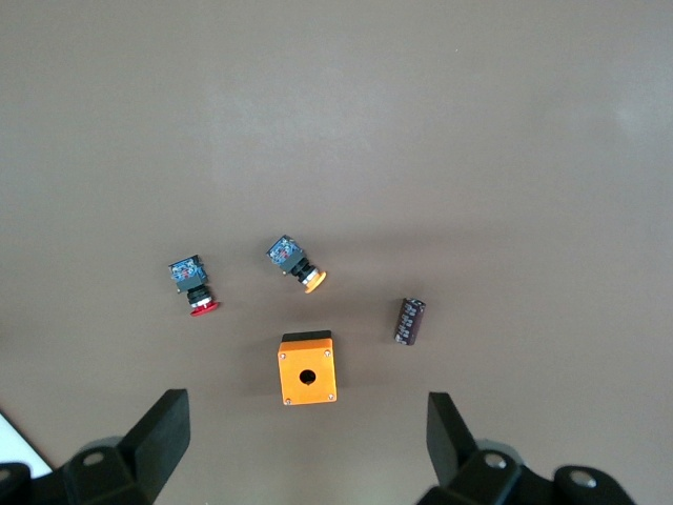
distance, fingertips to the orange box seen at <307, 369>	0.382 meters
